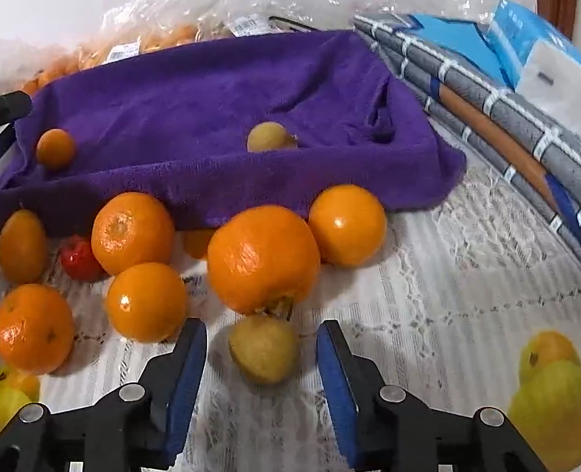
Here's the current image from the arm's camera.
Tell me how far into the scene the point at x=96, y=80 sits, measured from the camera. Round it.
11 in

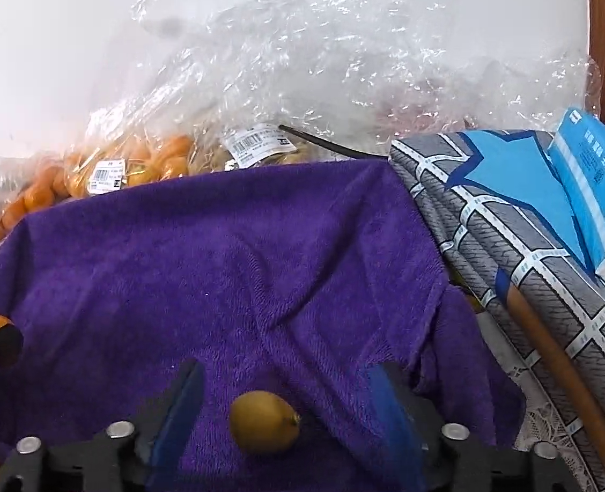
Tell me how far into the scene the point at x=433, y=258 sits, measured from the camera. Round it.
6 in

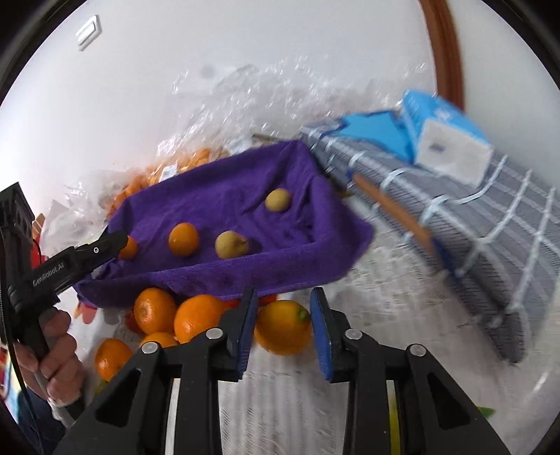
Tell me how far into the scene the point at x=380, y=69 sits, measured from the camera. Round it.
13 in

